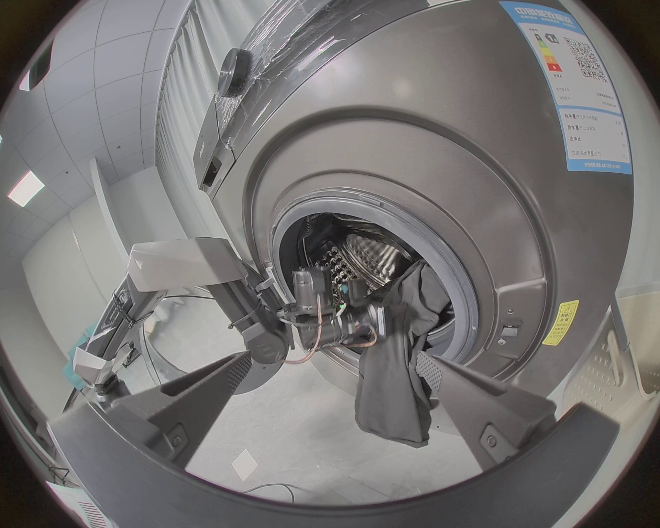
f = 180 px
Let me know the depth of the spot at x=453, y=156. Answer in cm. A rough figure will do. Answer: Its depth is about 9 centimetres.
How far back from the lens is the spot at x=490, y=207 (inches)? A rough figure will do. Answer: 4 inches or so.
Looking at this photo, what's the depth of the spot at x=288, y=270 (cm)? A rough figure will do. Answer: Its depth is about 33 centimetres.
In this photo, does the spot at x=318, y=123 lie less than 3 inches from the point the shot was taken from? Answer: No
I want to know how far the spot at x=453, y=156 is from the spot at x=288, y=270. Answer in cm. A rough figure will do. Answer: roughly 30 centimetres
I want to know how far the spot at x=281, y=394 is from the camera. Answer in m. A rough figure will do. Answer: 0.64 metres from the camera.
